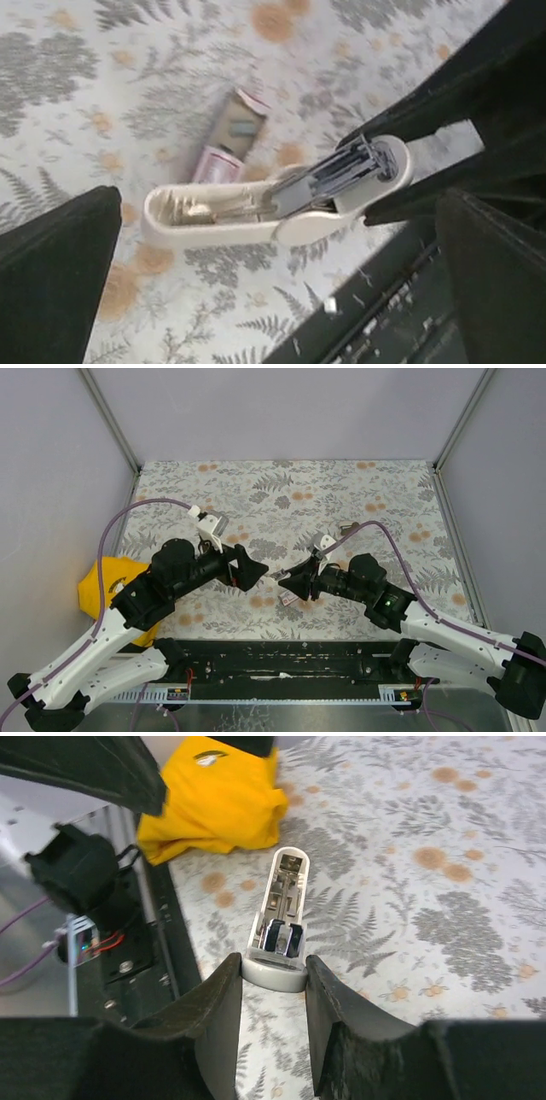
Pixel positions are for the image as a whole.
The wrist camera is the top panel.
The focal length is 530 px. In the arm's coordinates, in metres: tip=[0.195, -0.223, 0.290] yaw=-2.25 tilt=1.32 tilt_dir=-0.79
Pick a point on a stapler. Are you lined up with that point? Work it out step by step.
Stapler: at (279, 196)
Going straight down, the gripper lands at: (205, 247)
Gap right in the picture ≈ 0.029 m
Gap up in the picture ≈ 0.022 m
Picture right, in the arm's axes = (cos(yaw), sin(yaw)) = (cos(-2.25), sin(-2.25)) = (-0.628, -0.778)
Picture up, in the arm's axes = (-sin(yaw), cos(yaw)) = (0.778, -0.628)
Move = gap right * picture right + gap up * picture up = 0.029 * (-0.628, -0.778) + 0.022 * (0.778, -0.628) = (-0.001, -0.036) m
Target = tip + move = (0.195, -0.223) + (-0.001, -0.036) = (0.194, -0.259) m
Length of the move = sqrt((-0.001)^2 + (-0.036)^2) = 0.036 m
Lined up (within 0.02 m)? 0.036 >= 0.02, so no
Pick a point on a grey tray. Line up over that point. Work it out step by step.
Grey tray: at (231, 132)
Going straight down, the gripper lands at: (205, 247)
Gap right in the picture ≈ 0.069 m
Gap up in the picture ≈ 0.143 m
Picture right, in the arm's axes = (cos(yaw), sin(yaw)) = (cos(-2.25), sin(-2.25)) = (-0.628, -0.778)
Picture up, in the arm's axes = (-sin(yaw), cos(yaw)) = (0.778, -0.628)
Move = gap right * picture right + gap up * picture up = 0.069 * (-0.628, -0.778) + 0.143 * (0.778, -0.628) = (0.068, -0.143) m
Target = tip + move = (0.195, -0.223) + (0.068, -0.143) = (0.263, -0.366) m
Length of the move = sqrt(0.068^2 + (-0.143)^2) = 0.158 m
Lined up before moving (within 0.02 m)? 0.158 >= 0.02, so no
